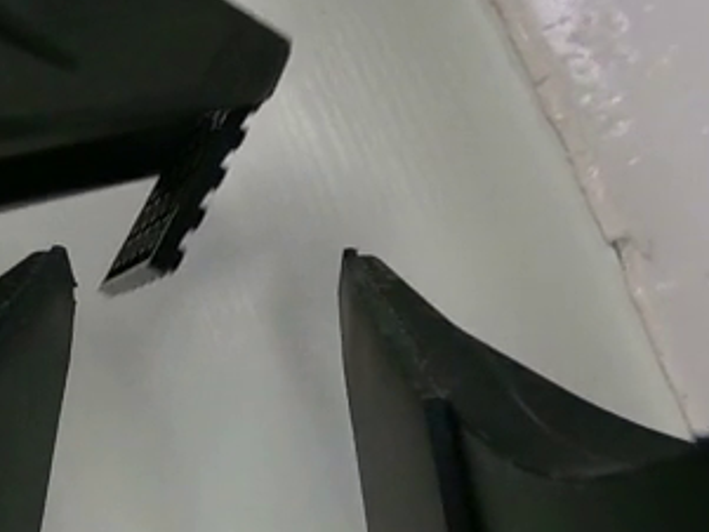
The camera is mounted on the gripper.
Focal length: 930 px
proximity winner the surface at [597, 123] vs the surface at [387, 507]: The surface at [387, 507].
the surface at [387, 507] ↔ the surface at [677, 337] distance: 10.1in.
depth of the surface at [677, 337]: 13.6in.
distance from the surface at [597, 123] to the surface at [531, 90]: 1.0in.
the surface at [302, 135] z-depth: 13.7in.
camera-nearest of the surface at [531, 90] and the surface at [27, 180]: The surface at [27, 180].
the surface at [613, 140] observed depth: 13.7in.
